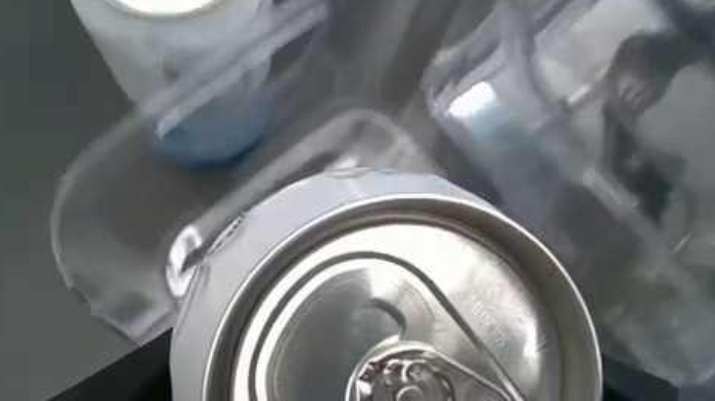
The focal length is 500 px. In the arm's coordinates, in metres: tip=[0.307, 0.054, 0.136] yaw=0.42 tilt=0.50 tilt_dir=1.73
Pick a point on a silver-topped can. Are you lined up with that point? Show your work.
Silver-topped can: at (385, 357)
Going straight down, the gripper lands at: (349, 351)
Offset right in the image ≈ -0.005 m (measured parallel to the ground, though from here the point appears right of the landing spot)
Offset up in the image ≈ 0.001 m
Image right, in the arm's axes = (cos(yaw), sin(yaw)) = (cos(0.42), sin(0.42)) = (0.913, 0.408)
Image up, in the arm's axes = (-sin(yaw), cos(yaw)) = (-0.408, 0.913)
Move = offset right * image right + offset up * image up = -0.005 * (0.913, 0.408) + 0.001 * (-0.408, 0.913) = (-0.005, -0.001) m
Goal = tip + move = (0.307, 0.054) + (-0.005, -0.001) = (0.302, 0.053) m
Length of the move = sqrt((-0.005)^2 + (-0.001)^2) = 0.005 m
Lined up (within 0.02 m)? 0.005 < 0.02, so yes
